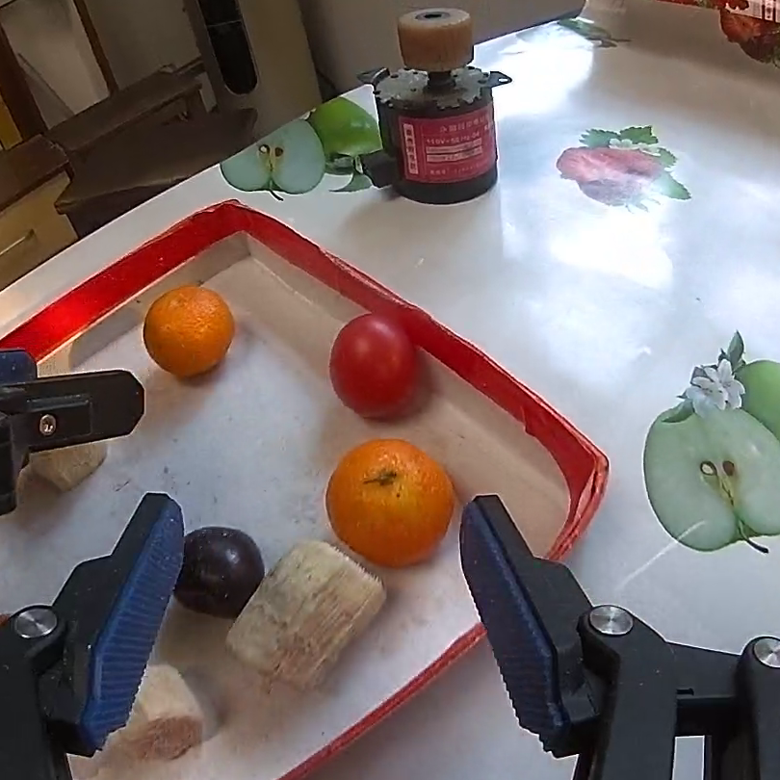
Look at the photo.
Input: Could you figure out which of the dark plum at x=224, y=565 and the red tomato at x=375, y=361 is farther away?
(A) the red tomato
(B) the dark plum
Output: (A)
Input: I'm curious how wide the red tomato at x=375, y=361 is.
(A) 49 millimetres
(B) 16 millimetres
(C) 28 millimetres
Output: (C)
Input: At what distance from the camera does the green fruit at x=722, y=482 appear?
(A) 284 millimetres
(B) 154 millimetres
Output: (B)
